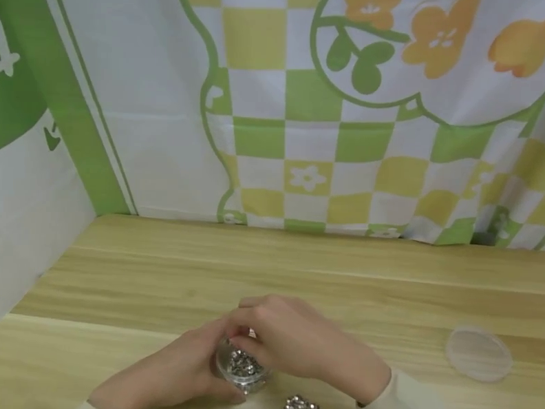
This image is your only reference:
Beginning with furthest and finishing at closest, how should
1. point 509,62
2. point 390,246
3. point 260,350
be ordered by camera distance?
point 390,246
point 509,62
point 260,350

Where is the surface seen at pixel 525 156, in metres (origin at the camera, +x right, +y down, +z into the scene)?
(0.391, -0.082, 0.513)

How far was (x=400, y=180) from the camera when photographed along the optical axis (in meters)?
0.514

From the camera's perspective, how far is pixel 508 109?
0.406 m

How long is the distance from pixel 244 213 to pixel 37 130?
0.341 meters

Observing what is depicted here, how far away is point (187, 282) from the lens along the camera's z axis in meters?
0.533

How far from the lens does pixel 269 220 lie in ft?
2.010

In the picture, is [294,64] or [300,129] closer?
[294,64]

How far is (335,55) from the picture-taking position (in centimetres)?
39.3

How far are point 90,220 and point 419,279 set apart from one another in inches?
23.73

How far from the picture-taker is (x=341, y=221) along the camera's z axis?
583 mm

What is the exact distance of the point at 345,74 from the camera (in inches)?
15.86

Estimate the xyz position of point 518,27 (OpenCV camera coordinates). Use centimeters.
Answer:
(26.8, -21.3, 35.7)

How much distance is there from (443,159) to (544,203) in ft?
0.624

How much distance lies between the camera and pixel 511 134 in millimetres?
434

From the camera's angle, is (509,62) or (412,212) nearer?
(509,62)

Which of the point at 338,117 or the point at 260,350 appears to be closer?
the point at 260,350

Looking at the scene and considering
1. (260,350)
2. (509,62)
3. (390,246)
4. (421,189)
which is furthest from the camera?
(390,246)

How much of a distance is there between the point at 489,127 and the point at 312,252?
1.093ft

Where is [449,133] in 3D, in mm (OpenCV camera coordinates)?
(239, -106, 448)

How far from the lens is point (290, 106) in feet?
1.424

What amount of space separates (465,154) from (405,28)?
212 mm

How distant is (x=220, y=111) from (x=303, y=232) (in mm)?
293
